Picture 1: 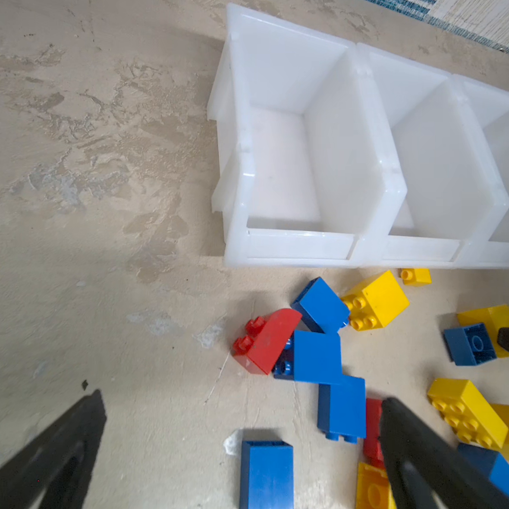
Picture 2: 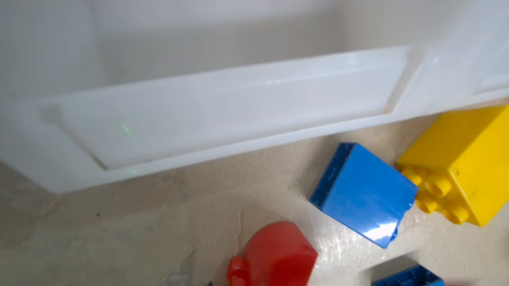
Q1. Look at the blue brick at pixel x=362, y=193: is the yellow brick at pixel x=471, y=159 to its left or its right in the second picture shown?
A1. right

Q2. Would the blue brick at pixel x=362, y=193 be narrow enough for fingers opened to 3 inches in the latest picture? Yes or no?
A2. yes

